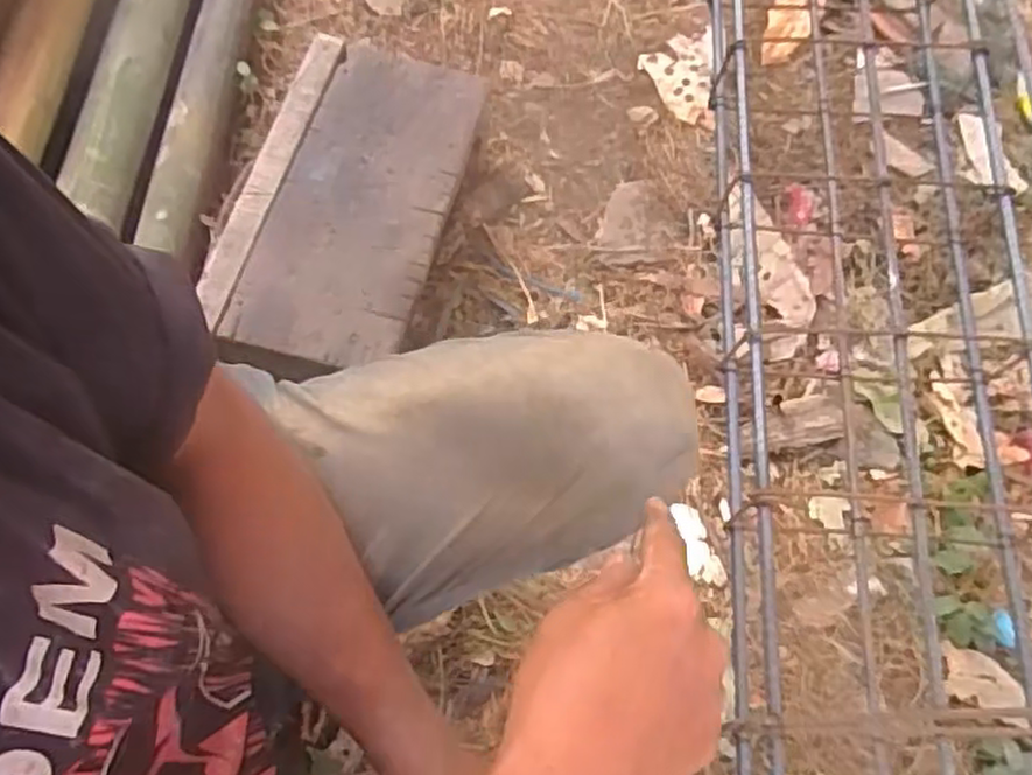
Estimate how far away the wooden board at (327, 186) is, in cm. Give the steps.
Edges: (394, 53), (279, 376)
Actual span ≈ 32.6 cm
Apparent span = sqrt((394 - 279)^2 + (376 - 53)^2) = 343 px
Focal length ≈ 850 px
Distance = focal length * actual span / apparent span = 850 * 32.6 / 343 = 80.8 cm
